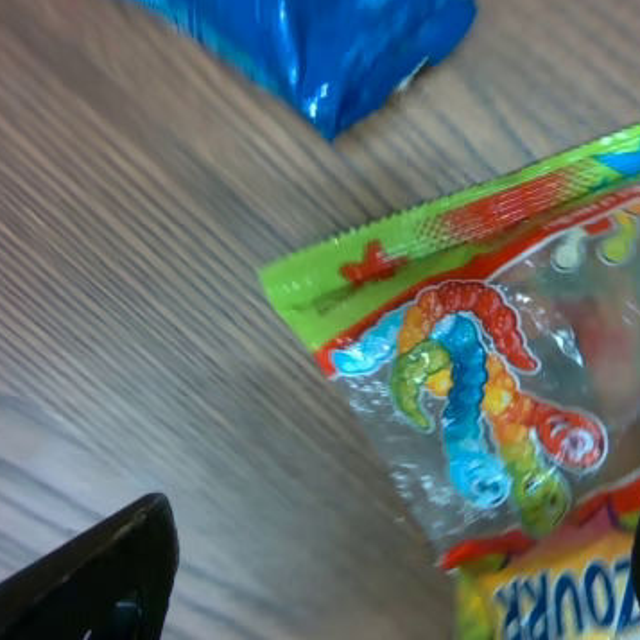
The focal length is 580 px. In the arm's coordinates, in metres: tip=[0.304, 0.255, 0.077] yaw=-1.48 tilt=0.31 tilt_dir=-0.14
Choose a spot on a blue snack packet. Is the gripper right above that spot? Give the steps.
Blue snack packet: pixel (328, 49)
Where the gripper would land: (382, 392)
Gap right in the image: about -0.014 m
Gap up in the image: about 0.091 m
Image right, in the arm's axes = (cos(yaw), sin(yaw)) = (cos(-1.48), sin(-1.48)) = (0.091, -0.996)
Image up, in the arm's axes = (-sin(yaw), cos(yaw)) = (0.996, 0.091)
Move = gap right * image right + gap up * image up = -0.014 * (0.091, -0.996) + 0.091 * (0.996, 0.091) = (0.089, 0.022) m
New position = tip + move = (0.304, 0.255) + (0.089, 0.022) = (0.393, 0.277) m
Distance to move = sqrt(0.089^2 + 0.022^2) = 0.092 m
Lined up (within 0.02 m)? 0.092 >= 0.02, so no
